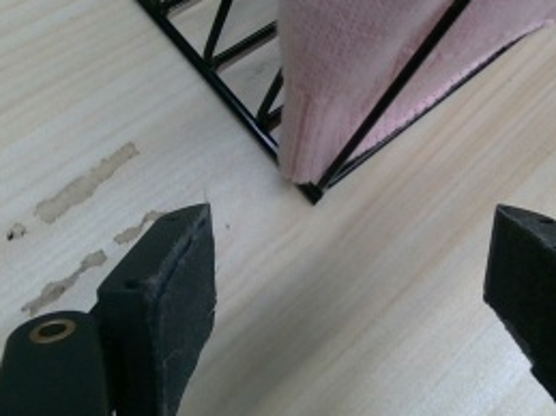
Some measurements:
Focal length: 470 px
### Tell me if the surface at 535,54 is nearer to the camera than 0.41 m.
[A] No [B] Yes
B

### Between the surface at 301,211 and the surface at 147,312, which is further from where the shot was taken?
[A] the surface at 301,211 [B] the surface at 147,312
A

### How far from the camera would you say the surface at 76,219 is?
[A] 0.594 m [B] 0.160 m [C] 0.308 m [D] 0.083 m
B

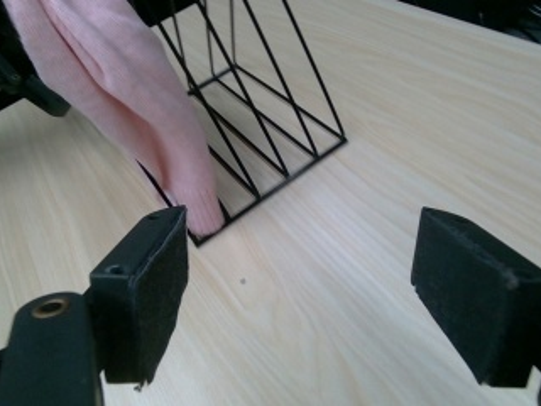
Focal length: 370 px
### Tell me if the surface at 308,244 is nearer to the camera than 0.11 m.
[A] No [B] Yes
A

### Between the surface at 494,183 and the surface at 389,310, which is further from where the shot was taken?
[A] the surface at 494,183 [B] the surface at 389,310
A

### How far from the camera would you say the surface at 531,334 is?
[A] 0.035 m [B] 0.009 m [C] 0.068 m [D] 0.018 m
C

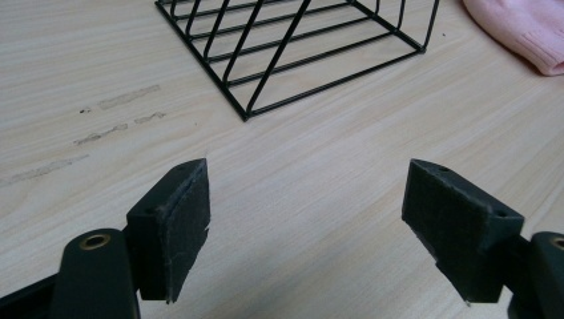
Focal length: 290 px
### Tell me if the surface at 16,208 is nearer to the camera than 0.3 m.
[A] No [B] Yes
B

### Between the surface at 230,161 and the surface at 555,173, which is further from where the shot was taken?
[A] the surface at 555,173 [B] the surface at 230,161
A

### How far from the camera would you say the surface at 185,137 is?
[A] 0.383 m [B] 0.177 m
B

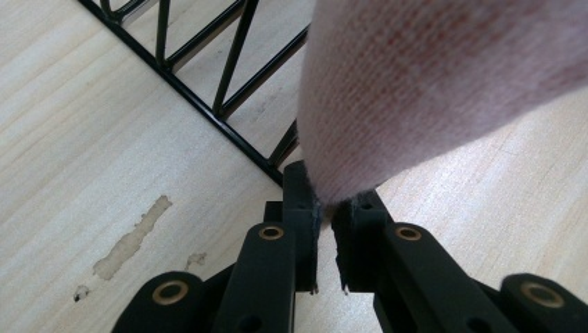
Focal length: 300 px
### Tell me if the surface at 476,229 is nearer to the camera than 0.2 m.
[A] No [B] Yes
B

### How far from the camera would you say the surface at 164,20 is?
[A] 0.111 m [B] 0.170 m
A

